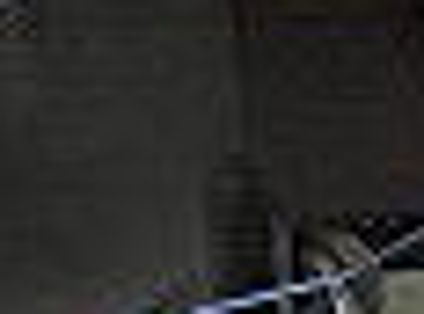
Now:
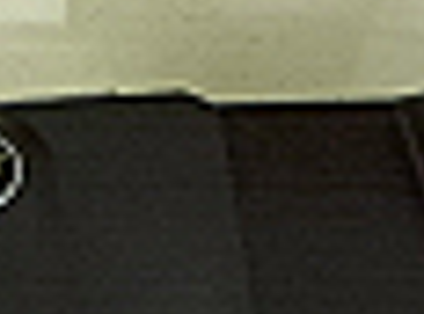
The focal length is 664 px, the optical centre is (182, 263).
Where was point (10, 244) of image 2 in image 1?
out of view
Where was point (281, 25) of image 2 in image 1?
out of view
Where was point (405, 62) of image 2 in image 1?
out of view
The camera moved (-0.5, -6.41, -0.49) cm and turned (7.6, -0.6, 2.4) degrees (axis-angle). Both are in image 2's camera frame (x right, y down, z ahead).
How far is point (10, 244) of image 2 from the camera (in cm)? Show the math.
Match in image 1: out of view, so can't triangulate
Depth by eye ≈ 43.2 cm
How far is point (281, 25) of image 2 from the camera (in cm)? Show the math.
Match in image 1: out of view, so can't triangulate
Depth by eye ≈ 83.1 cm
